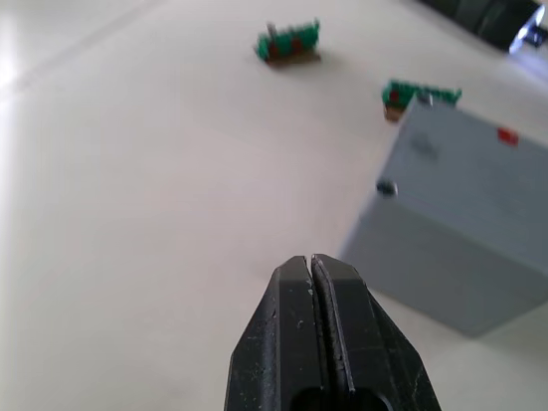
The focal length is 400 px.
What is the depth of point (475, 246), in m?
0.142
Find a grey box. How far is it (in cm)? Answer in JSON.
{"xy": [464, 234], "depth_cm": 14.1}
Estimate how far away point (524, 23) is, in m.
0.307
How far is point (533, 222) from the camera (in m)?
0.149
